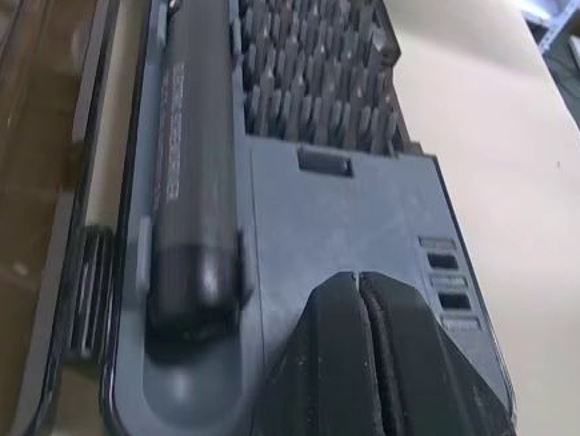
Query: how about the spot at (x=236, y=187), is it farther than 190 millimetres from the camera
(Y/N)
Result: N
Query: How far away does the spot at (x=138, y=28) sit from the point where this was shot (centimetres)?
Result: about 16.6 centimetres
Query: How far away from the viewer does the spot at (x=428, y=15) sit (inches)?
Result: about 9.3 inches
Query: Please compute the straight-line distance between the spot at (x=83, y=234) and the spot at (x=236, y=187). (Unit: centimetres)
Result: about 3.4 centimetres
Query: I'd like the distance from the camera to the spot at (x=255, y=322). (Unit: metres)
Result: about 0.098 metres
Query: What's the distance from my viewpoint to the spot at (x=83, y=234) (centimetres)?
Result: about 11.3 centimetres
